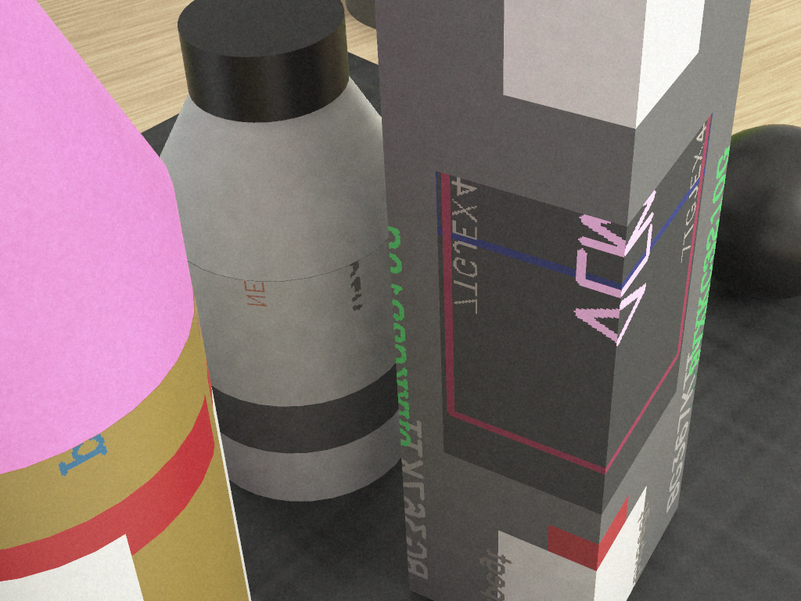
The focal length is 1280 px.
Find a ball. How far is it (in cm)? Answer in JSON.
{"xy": [761, 214], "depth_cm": 29.4}
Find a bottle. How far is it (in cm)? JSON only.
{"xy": [287, 246], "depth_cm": 23.2}
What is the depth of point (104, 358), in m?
0.146
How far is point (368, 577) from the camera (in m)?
0.259
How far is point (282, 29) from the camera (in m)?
0.225
